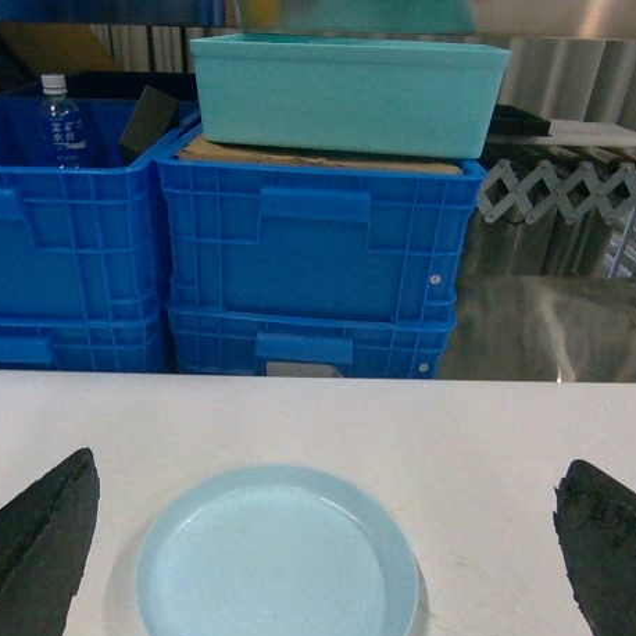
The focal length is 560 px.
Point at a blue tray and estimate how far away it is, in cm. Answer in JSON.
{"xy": [275, 570], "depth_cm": 38.3}
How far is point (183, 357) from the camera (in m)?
0.638
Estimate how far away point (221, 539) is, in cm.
40.4
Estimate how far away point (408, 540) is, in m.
0.410
